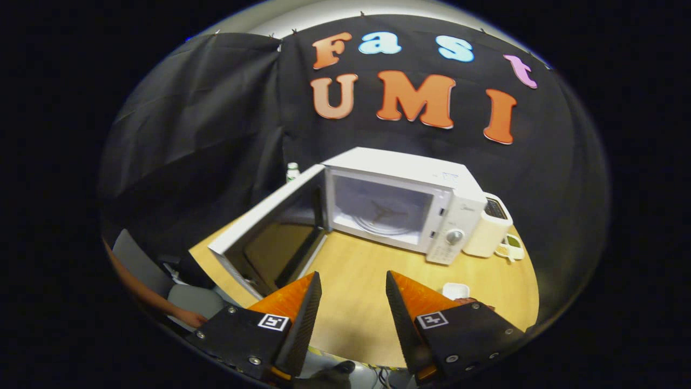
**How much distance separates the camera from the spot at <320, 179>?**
approx. 42.8 centimetres

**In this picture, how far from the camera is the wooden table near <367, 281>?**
approx. 39.0 centimetres

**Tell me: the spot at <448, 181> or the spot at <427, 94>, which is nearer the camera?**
the spot at <448, 181>

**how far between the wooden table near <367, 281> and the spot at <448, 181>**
approx. 33.4 centimetres

